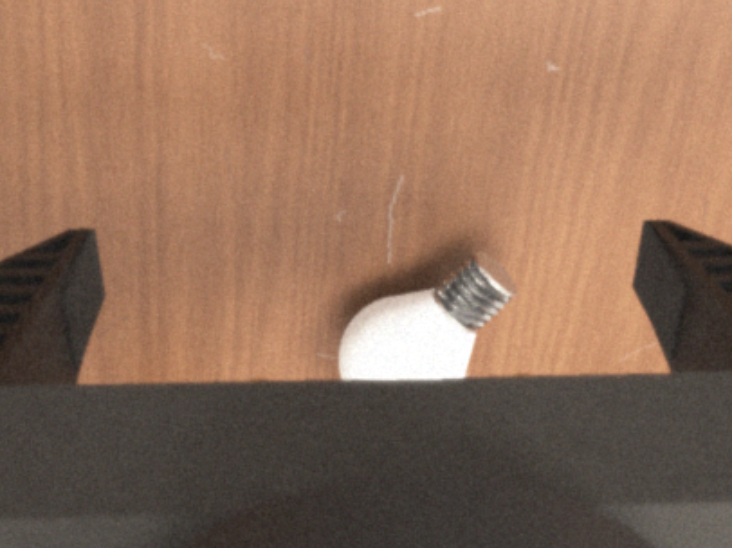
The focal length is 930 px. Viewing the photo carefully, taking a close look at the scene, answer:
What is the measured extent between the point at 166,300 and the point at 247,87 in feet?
0.235

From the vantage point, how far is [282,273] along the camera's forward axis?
10.75 inches

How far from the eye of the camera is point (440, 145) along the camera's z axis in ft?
0.833

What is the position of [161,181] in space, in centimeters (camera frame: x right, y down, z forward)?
(-5.6, -2.5, 25.3)

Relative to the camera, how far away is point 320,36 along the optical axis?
9.21 inches

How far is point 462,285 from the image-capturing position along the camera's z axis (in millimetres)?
255

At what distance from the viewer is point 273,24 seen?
0.758 ft

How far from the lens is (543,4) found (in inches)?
9.21

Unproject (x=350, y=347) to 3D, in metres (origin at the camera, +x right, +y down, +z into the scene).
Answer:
(-0.004, 0.020, 0.261)

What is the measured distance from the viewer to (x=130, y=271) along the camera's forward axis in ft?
0.881

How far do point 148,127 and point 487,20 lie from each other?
93 mm

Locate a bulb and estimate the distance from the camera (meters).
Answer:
(426, 325), 0.255 meters

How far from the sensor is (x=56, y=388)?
0.115m
